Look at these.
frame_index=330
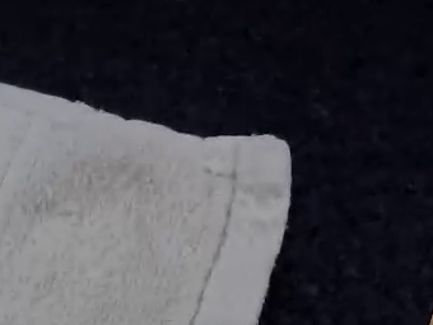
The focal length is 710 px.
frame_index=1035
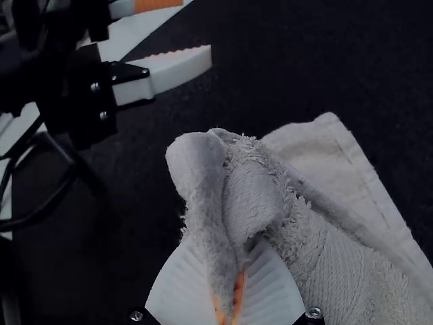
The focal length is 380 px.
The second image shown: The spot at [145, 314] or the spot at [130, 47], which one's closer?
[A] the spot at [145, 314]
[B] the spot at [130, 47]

[A] the spot at [145, 314]

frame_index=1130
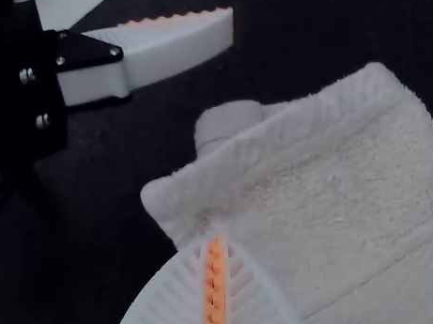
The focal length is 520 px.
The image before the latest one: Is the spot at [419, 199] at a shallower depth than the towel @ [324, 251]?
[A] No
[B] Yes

[A] No

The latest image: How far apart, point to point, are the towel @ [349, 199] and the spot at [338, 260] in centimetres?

2.2 centimeters

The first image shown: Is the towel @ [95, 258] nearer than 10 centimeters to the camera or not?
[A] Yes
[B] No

[B] No

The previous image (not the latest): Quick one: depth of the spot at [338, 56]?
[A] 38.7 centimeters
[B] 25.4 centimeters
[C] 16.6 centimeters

[B] 25.4 centimeters

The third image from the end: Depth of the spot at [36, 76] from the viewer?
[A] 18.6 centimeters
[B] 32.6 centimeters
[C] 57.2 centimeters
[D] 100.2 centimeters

[A] 18.6 centimeters

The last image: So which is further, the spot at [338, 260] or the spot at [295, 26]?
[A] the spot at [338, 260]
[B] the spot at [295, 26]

[B] the spot at [295, 26]

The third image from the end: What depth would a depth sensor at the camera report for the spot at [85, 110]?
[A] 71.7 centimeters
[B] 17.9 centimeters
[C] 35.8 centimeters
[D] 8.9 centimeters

[B] 17.9 centimeters

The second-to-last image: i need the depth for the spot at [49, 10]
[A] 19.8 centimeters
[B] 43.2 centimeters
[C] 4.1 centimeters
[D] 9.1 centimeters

[A] 19.8 centimeters

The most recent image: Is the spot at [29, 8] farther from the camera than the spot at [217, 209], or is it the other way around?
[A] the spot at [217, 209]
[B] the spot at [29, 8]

[A] the spot at [217, 209]

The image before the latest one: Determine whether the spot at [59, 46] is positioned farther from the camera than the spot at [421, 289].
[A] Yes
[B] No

[A] Yes

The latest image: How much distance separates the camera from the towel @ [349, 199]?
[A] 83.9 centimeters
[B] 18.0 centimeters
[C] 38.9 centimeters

[B] 18.0 centimeters

